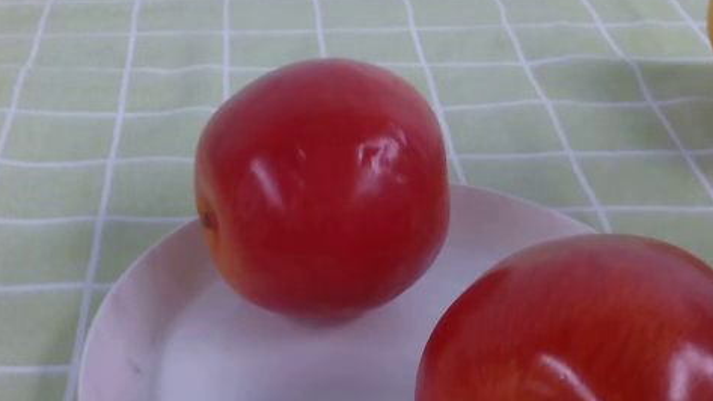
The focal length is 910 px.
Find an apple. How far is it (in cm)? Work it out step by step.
Location: (323, 177)
Edge pixels: (321, 59), (321, 317)
Span in the image = 317 − 59 = 258 px
Actual span ≈ 7.6 cm
Distance from the camera = focal length × actual span ÷ span in the image = 910 × 7.6 ÷ 258 = 26.8 cm
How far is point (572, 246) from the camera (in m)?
0.208
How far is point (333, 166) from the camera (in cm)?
24.4
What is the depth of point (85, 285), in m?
0.326
